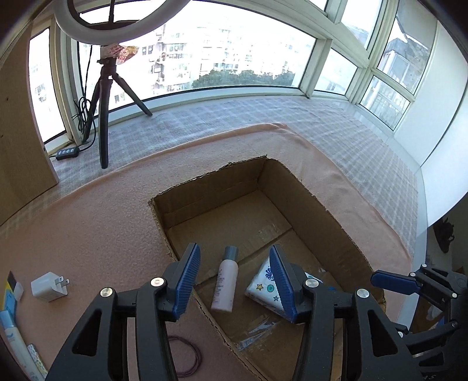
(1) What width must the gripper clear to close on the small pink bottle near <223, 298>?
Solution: 0.019 m
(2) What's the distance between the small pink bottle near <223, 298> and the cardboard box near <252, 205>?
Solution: 0.138 m
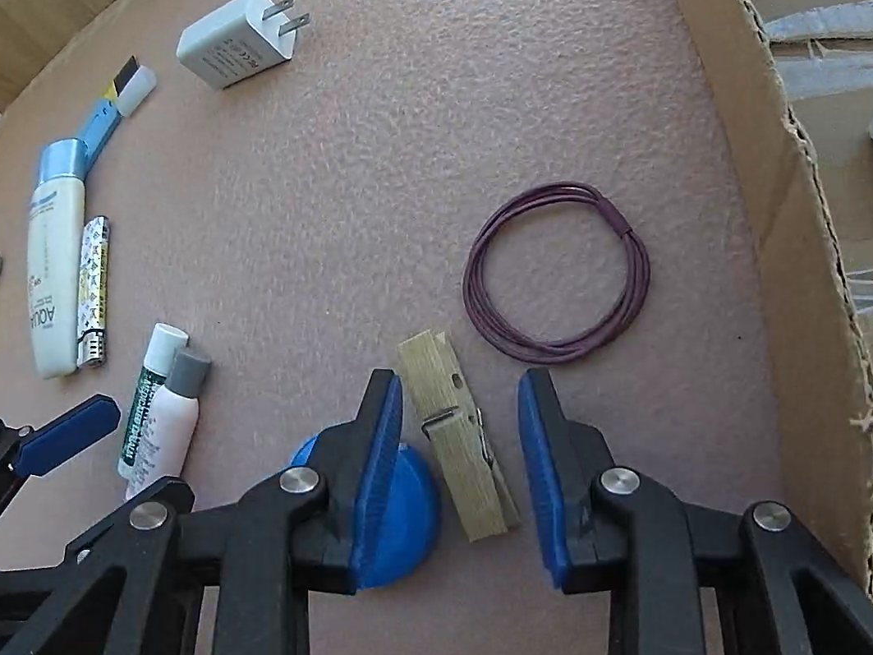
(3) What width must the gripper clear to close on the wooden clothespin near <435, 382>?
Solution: 0.015 m
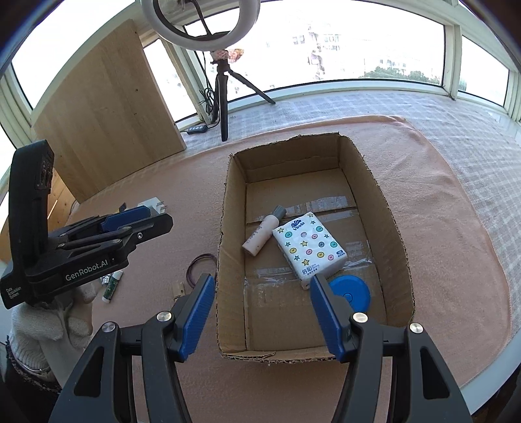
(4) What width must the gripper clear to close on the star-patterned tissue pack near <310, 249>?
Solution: 0.054 m
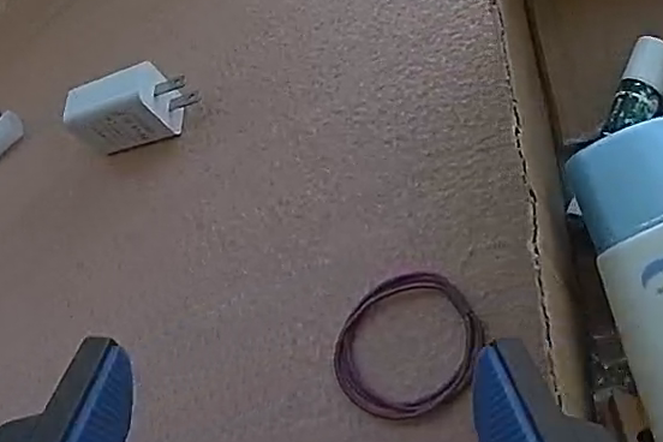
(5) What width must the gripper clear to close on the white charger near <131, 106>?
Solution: 0.037 m
